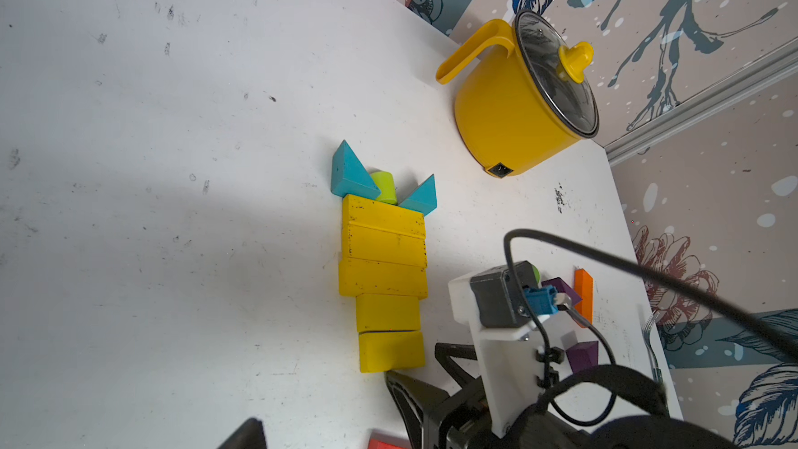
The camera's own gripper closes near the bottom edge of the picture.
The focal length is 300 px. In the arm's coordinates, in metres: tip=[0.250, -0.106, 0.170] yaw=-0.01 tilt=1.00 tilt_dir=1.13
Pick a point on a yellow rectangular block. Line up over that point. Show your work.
Yellow rectangular block: pixel (384, 312)
Spot straight below the gripper: (271, 412)
Gap right in the picture ≈ 0.082 m
Gap up in the picture ≈ 0.075 m
Picture right, in the arm's axes = (cos(yaw), sin(yaw)) = (cos(-0.01), sin(-0.01)) = (1.000, -0.010)
Picture up, in the arm's axes = (-sin(yaw), cos(yaw)) = (0.010, 1.000)
Move = gap right × picture right + gap up × picture up = 0.082 × (1.000, -0.010) + 0.075 × (0.010, 1.000) = (0.083, 0.074) m
Target = tip + move = (0.250, -0.106) + (0.083, 0.074) = (0.333, -0.032) m
Distance to move = √(0.083² + 0.074²) = 0.111 m
Lined up before moving (within 0.02 m)? 0.111 ≥ 0.02, so no
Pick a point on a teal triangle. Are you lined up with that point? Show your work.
Teal triangle: pixel (420, 201)
Spot straight below the gripper: (271, 412)
Gap right in the picture ≈ 0.112 m
Gap up in the picture ≈ 0.185 m
Picture right, in the arm's axes = (cos(yaw), sin(yaw)) = (cos(-0.01), sin(-0.01)) = (1.000, -0.010)
Picture up, in the arm's axes = (-sin(yaw), cos(yaw)) = (0.010, 1.000)
Move = gap right × picture right + gap up × picture up = 0.112 × (1.000, -0.010) + 0.185 × (0.010, 1.000) = (0.114, 0.184) m
Target = tip + move = (0.250, -0.106) + (0.114, 0.184) = (0.364, 0.078) m
Distance to move = √(0.114² + 0.184²) = 0.216 m
Lined up (within 0.02 m)? 0.216 ≥ 0.02, so no
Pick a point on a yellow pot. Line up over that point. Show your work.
Yellow pot: pixel (526, 107)
Spot straight below the gripper: (271, 412)
Gap right in the picture ≈ 0.218 m
Gap up in the picture ≈ 0.304 m
Picture right, in the arm's axes = (cos(yaw), sin(yaw)) = (cos(-0.01), sin(-0.01)) = (1.000, -0.010)
Picture up, in the arm's axes = (-sin(yaw), cos(yaw)) = (0.010, 1.000)
Move = gap right × picture right + gap up × picture up = 0.218 × (1.000, -0.010) + 0.304 × (0.010, 1.000) = (0.221, 0.302) m
Target = tip + move = (0.250, -0.106) + (0.221, 0.302) = (0.471, 0.196) m
Distance to move = √(0.221² + 0.302²) = 0.374 m
Lined up before moving (within 0.02 m)? 0.374 ≥ 0.02, so no
